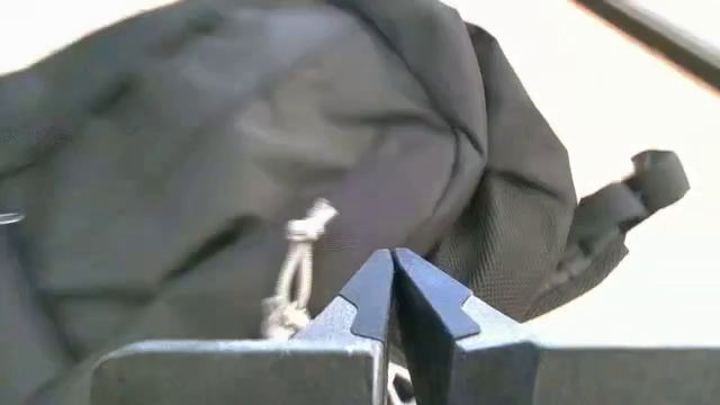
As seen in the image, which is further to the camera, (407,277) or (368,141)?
(368,141)

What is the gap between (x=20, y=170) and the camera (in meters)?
0.23

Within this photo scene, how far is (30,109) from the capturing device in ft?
0.78

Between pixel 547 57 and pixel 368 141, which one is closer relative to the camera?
pixel 368 141

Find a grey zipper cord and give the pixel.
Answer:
(295, 270)

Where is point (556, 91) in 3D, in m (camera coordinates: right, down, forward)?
(0.172, -0.099, 0.319)

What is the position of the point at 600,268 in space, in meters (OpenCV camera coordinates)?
(0.149, 0.040, 0.225)

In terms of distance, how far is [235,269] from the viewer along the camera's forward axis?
0.18 metres

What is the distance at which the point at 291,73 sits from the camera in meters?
0.24

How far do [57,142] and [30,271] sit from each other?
89 millimetres

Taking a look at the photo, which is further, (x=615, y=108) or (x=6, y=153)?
(x=615, y=108)

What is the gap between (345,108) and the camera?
231mm

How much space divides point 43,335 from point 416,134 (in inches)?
8.82

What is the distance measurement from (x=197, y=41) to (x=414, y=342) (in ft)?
0.85

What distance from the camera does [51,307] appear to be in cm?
18.8

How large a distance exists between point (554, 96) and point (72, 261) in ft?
1.22

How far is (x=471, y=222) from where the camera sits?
21.5 cm

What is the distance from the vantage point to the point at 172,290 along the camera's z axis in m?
0.18
